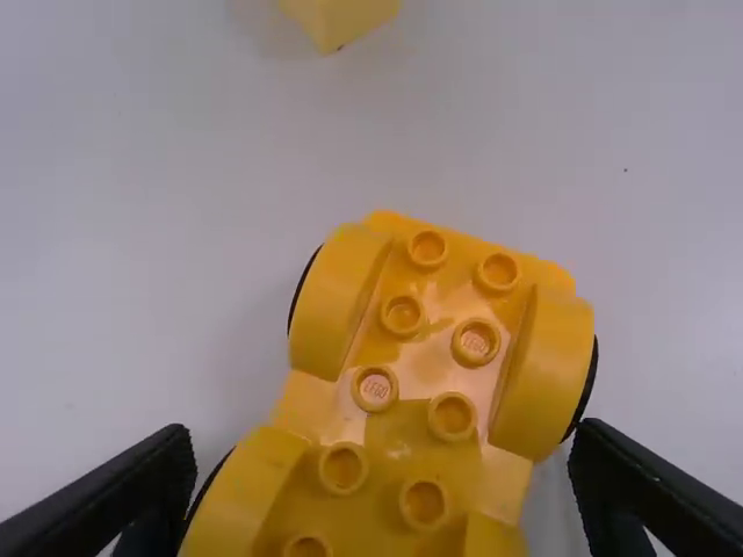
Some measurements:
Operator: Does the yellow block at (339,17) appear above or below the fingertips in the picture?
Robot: above
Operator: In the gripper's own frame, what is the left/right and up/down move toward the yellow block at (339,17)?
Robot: left by 0.5in, up by 3.4in
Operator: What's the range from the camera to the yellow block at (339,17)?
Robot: 5.7in
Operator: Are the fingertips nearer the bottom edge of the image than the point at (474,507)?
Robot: no
